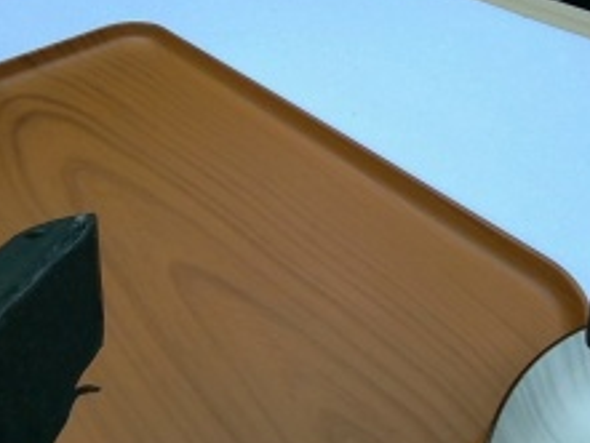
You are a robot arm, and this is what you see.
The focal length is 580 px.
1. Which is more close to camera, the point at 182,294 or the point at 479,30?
the point at 182,294
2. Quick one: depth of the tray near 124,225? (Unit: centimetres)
~29.0 centimetres
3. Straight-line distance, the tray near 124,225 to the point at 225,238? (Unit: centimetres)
~5.3 centimetres
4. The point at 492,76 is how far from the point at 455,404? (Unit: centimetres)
~25.2 centimetres
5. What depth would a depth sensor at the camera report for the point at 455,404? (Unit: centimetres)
~21.6 centimetres
